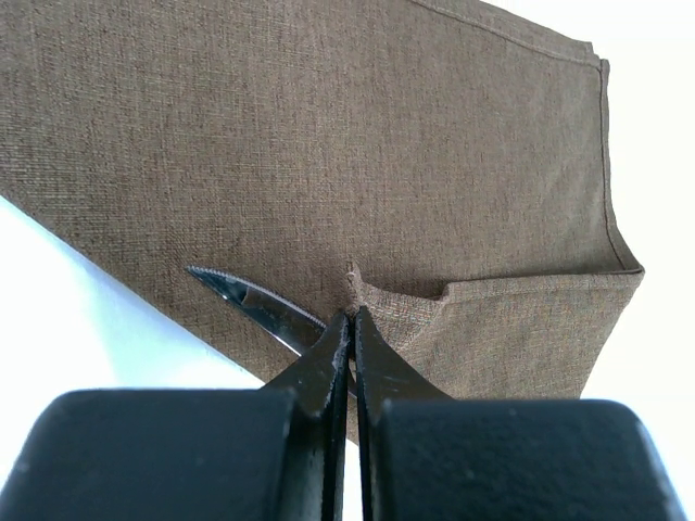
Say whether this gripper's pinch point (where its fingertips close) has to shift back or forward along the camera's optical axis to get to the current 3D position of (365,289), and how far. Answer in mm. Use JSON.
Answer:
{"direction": "forward", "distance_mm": 39}

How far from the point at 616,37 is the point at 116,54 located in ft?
1.248

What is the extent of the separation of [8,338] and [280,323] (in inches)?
3.39

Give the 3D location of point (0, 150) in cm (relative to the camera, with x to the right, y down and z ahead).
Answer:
(-10.2, -3.3, 12.2)

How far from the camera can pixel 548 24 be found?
11.41 inches

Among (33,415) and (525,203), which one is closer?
(33,415)

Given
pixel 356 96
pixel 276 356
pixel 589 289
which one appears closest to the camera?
pixel 276 356

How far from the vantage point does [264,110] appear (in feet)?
0.557

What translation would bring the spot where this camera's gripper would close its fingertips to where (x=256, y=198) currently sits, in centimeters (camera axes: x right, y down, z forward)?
(-3.6, -4.4, 1.9)

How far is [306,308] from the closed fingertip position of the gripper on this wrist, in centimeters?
3.5

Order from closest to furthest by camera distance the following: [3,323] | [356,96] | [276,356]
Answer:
[3,323] < [276,356] < [356,96]

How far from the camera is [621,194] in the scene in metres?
0.350

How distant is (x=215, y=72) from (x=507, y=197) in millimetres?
180

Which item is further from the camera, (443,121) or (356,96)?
(443,121)

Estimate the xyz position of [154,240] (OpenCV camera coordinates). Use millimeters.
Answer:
(-68, -8, 145)

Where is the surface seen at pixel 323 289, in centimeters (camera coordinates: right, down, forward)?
(-1.3, 1.2, 18.4)

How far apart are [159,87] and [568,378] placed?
28.4 centimetres

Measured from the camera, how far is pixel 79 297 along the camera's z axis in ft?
0.437

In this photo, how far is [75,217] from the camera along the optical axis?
0.132 metres

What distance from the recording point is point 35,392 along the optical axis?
12.6 cm

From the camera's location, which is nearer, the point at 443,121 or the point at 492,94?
the point at 443,121

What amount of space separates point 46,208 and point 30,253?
0.014 metres

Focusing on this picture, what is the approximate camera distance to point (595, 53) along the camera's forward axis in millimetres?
328

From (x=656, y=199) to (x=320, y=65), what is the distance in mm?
360

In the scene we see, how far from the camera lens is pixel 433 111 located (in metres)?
0.224

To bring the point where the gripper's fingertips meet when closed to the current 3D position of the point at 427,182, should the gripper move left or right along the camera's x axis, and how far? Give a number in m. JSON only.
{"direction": "right", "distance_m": 0.040}

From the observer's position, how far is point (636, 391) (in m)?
0.360
